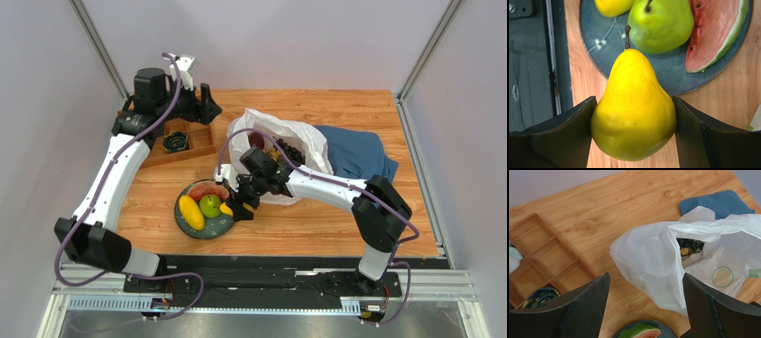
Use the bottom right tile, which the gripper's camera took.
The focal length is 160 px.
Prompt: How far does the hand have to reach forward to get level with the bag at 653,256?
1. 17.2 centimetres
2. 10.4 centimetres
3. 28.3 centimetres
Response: 2

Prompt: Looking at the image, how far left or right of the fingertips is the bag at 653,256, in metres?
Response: right by 0.012 metres

